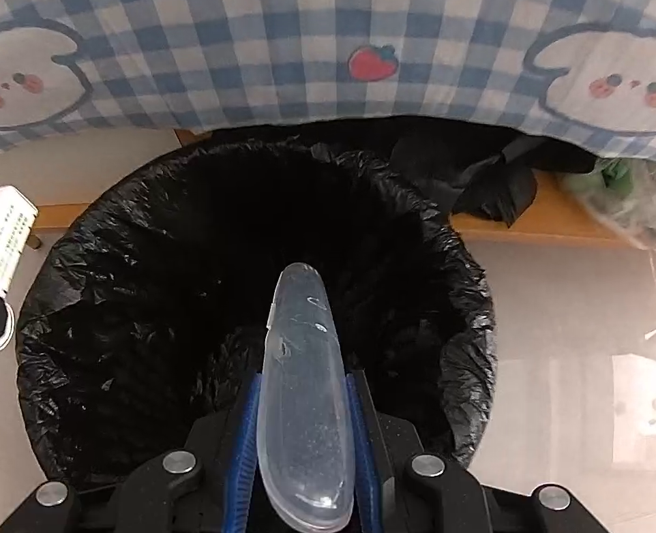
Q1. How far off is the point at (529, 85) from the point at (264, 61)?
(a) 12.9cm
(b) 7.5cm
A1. a

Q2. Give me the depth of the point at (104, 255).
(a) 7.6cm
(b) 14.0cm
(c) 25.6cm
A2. c

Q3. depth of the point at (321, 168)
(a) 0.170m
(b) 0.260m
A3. b

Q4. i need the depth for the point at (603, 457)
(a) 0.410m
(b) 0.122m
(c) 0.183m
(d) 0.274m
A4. a

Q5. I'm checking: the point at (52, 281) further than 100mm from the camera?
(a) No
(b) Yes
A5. b

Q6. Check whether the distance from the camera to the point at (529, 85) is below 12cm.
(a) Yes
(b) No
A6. b

